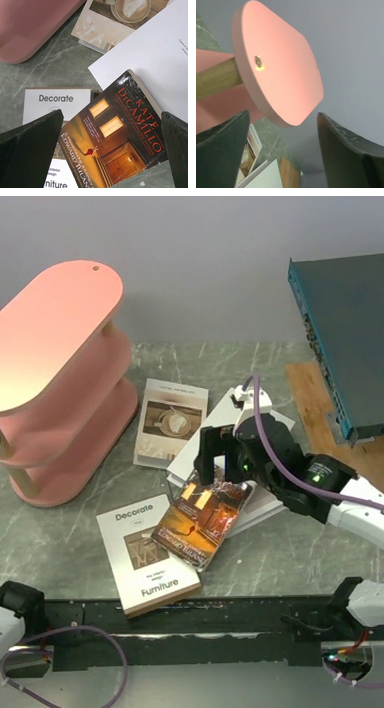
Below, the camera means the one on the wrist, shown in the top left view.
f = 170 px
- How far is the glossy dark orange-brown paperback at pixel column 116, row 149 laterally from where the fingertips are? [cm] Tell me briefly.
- Maybe 0.5 cm right.
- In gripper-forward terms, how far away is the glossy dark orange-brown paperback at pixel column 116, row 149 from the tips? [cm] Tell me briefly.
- The glossy dark orange-brown paperback at pixel column 116, row 149 is 1.9 cm ahead.
